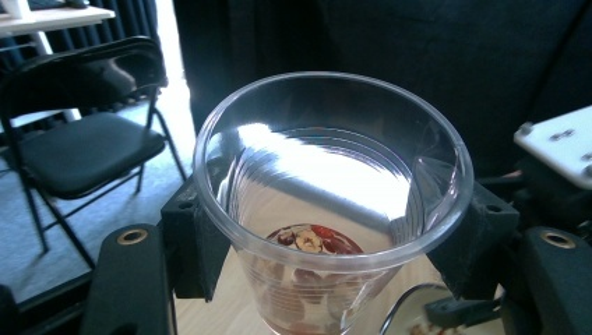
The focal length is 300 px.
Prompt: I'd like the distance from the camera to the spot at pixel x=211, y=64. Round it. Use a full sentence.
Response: Relative to the camera, the spot at pixel x=211, y=64 sits at a depth of 133 cm.

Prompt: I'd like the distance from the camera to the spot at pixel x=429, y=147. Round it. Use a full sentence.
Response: Relative to the camera, the spot at pixel x=429, y=147 sits at a depth of 10 cm.

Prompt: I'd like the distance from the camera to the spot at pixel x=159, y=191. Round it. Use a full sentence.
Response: Relative to the camera, the spot at pixel x=159, y=191 sits at a depth of 145 cm.

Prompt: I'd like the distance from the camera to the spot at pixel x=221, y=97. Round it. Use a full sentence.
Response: Relative to the camera, the spot at pixel x=221, y=97 sits at a depth of 143 cm.

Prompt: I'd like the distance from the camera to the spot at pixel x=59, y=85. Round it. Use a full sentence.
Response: Relative to the camera, the spot at pixel x=59, y=85 sits at a depth of 71 cm.

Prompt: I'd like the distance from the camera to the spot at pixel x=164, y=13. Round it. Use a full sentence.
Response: Relative to the camera, the spot at pixel x=164, y=13 sits at a depth of 204 cm.

